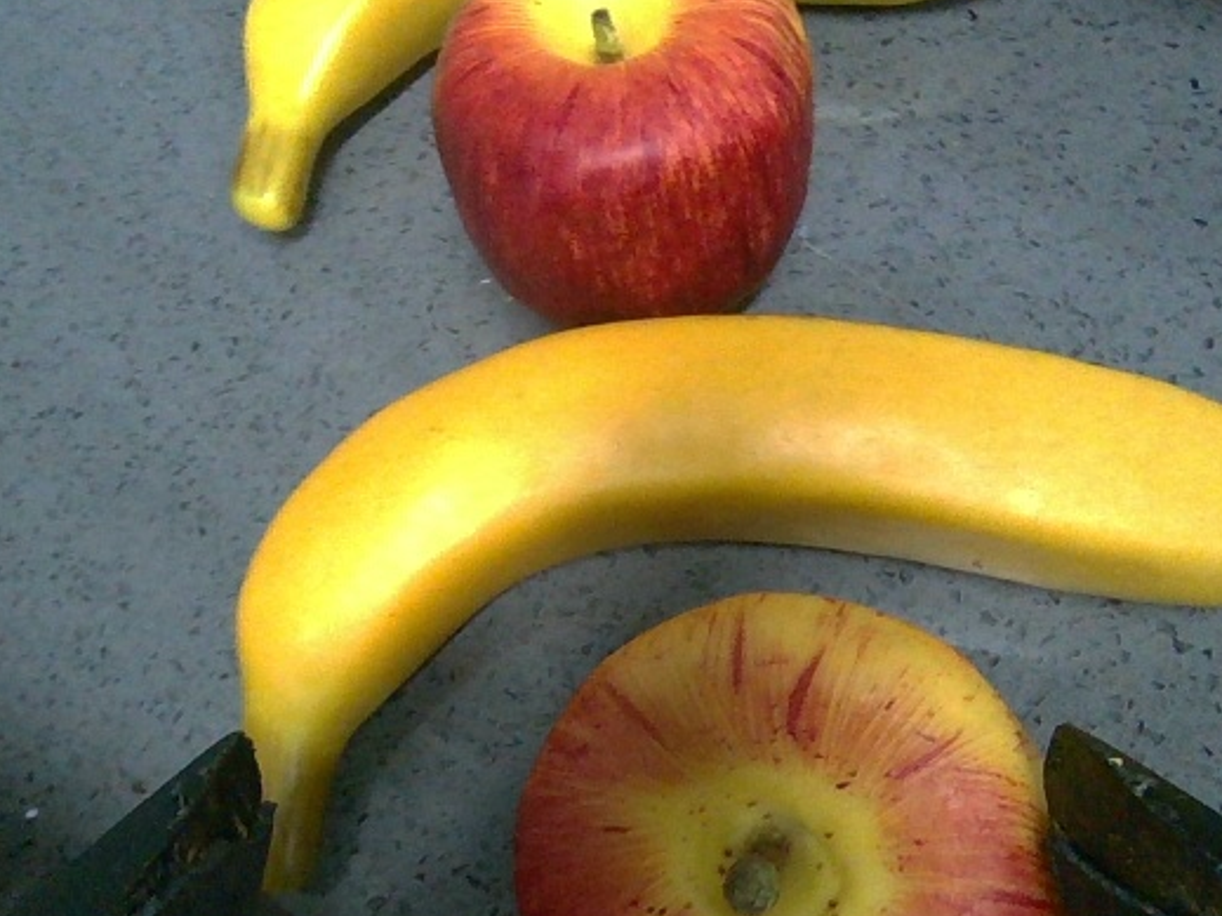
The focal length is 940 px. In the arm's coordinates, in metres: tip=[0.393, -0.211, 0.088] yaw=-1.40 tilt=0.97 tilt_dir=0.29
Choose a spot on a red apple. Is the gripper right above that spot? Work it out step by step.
Red apple: pixel (799, 848)
Spot straight below the gripper: (636, 765)
Offset right in the image ~ 0.018 m
Offset up in the image ~ -0.009 m
Image right, in the arm's axes = (cos(yaw), sin(yaw)) = (cos(-1.40), sin(-1.40)) = (0.170, -0.985)
Image up, in the arm's axes = (-sin(yaw), cos(yaw)) = (0.985, 0.170)
Move = offset right * image right + offset up * image up = 0.018 * (0.170, -0.985) + (-0.009) * (0.985, 0.170) = (-0.006, -0.019) m
New position = tip + move = (0.393, -0.211) + (-0.006, -0.019) = (0.387, -0.230) m
Distance to move = sqrt((-0.006)**2 + (-0.019)**2) = 0.01992 m
Lined up (within 0.02 m)? 0.01992 < 0.02, so yes
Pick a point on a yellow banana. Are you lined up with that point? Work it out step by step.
Yellow banana: pixel (738, 474)
Spot straight below the gripper: (636, 765)
Offset right in the image ~ 0.016 m
Offset up in the image ~ 0.050 m
Image right, in the arm's axes = (cos(yaw), sin(yaw)) = (cos(-1.40), sin(-1.40)) = (0.170, -0.985)
Image up, in the arm's axes = (-sin(yaw), cos(yaw)) = (0.985, 0.170)
Move = offset right * image right + offset up * image up = 0.016 * (0.170, -0.985) + 0.050 * (0.985, 0.170) = (0.052, -0.007) m
New position = tip + move = (0.393, -0.211) + (0.052, -0.007) = (0.445, -0.218) m
Distance to move = sqrt(0.052**2 + (-0.007)**2) = 0.052 m
Lined up (within 0.02 m)? 0.052 >= 0.02, so no
